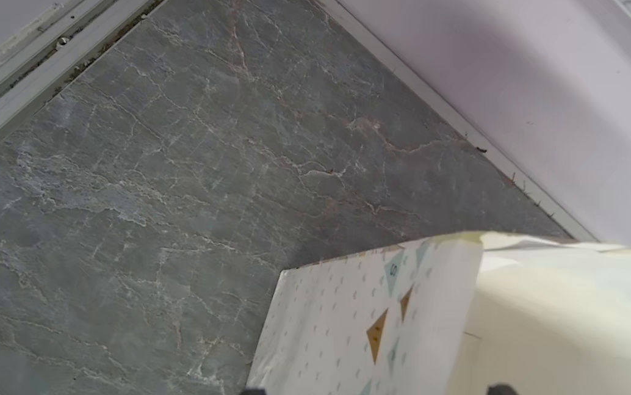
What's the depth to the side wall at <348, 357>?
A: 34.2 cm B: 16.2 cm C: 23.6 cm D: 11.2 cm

B

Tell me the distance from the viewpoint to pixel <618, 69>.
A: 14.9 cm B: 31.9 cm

B

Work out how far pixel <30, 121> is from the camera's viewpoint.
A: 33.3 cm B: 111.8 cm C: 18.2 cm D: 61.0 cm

A

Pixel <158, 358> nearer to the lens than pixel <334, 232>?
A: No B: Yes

B

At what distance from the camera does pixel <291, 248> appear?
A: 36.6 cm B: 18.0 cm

A

